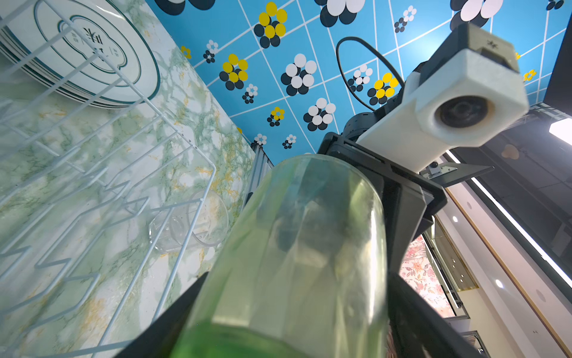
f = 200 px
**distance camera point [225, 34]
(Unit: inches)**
Roughly 21.3 in from the viewpoint.

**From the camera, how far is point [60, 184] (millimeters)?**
Its depth is about 233 mm.

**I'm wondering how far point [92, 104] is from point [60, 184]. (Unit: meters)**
Around 0.104 m.

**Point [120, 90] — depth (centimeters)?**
29.8 cm.

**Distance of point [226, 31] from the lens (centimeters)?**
It's about 53.7 cm away.

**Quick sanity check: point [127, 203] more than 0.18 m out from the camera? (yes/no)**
yes

